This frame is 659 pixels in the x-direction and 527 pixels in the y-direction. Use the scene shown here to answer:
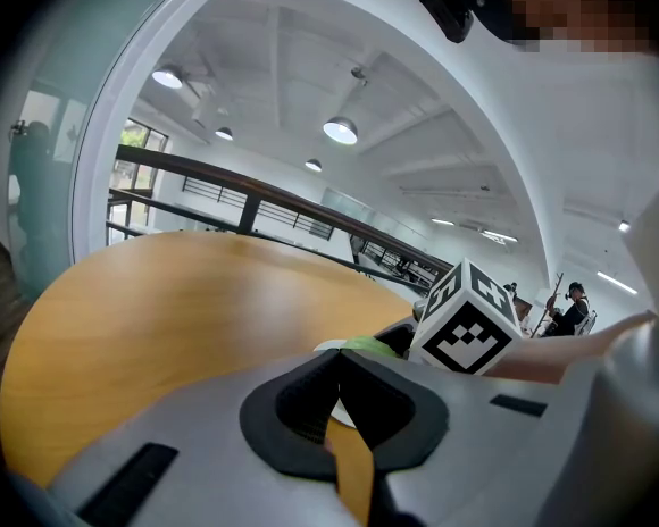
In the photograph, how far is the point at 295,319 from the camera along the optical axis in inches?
12.29

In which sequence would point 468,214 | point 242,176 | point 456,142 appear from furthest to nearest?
point 468,214
point 456,142
point 242,176

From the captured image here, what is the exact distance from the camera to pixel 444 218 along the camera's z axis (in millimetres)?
5688

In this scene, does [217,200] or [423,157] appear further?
[217,200]

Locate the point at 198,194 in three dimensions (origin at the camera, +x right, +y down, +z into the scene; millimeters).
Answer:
(-4788, -2492, 5174)

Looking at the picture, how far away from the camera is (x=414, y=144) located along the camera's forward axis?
3666 millimetres

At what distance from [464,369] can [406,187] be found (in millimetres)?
7201

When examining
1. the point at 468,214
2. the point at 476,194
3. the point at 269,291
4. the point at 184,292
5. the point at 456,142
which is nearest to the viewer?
the point at 184,292

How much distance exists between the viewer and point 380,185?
6096mm

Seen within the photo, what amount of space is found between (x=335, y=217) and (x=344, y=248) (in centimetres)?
452.3

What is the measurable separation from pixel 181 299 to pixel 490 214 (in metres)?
6.815

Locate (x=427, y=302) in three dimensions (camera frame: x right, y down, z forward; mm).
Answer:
(99, 40, 155)

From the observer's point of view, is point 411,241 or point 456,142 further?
point 411,241

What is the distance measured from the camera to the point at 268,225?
5.480 meters

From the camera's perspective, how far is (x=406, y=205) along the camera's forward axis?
653.8cm

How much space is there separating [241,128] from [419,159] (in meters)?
5.765

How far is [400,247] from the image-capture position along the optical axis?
96.1 cm

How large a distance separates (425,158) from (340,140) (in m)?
3.176

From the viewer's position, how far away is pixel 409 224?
6727mm

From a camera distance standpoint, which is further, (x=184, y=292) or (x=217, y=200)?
(x=217, y=200)

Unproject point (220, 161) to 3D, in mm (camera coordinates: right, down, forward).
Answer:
(-3797, -3526, 4924)

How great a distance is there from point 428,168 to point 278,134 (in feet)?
16.004

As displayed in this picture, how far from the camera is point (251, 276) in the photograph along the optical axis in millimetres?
393
